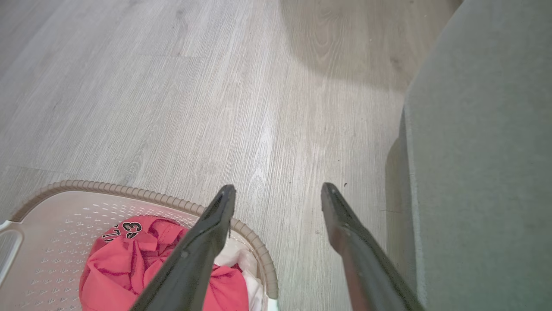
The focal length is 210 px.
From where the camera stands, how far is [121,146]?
40.8 cm

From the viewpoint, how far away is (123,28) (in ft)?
1.840

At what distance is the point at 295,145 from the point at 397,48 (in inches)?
13.15

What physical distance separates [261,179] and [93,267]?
0.799 ft

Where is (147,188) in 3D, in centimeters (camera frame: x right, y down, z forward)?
(-22.2, 6.1, 36.8)

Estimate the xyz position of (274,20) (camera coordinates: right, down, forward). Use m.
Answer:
(-0.001, -0.336, 0.529)

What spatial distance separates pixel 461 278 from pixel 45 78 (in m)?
0.853

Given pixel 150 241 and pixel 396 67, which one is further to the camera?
pixel 396 67

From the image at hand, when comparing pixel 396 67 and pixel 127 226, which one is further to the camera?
pixel 396 67

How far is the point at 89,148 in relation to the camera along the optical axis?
411 millimetres

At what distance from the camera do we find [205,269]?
70 millimetres

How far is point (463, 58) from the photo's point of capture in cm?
18.7

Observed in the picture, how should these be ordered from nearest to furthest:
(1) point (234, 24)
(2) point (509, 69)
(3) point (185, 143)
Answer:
(2) point (509, 69)
(3) point (185, 143)
(1) point (234, 24)

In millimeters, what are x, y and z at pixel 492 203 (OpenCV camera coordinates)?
(151, 34, 141)

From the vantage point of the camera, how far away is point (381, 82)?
1.407ft

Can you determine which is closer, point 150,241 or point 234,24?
point 150,241

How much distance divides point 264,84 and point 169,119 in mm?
205

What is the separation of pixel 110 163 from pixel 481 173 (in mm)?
524

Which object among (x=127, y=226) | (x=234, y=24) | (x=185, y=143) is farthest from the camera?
(x=234, y=24)

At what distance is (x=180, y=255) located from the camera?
67 millimetres

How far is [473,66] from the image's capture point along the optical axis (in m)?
0.174

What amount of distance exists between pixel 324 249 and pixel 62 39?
33.61 inches

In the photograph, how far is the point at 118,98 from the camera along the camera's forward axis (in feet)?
1.507
